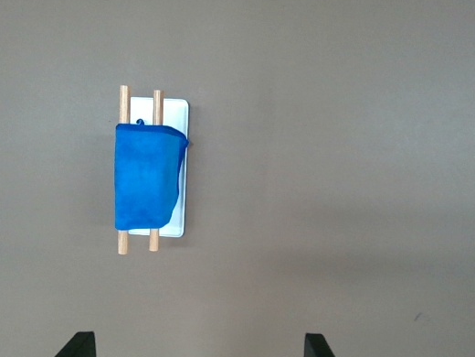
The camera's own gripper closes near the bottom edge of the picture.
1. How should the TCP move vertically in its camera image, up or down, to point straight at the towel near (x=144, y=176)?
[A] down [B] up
[B]
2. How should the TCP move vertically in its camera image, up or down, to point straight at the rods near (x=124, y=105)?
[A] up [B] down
[A]
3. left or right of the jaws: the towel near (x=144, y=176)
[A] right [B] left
[B]
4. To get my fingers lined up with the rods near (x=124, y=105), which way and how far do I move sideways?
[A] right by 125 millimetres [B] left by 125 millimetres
[B]
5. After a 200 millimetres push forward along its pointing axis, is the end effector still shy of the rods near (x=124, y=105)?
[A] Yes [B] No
[A]
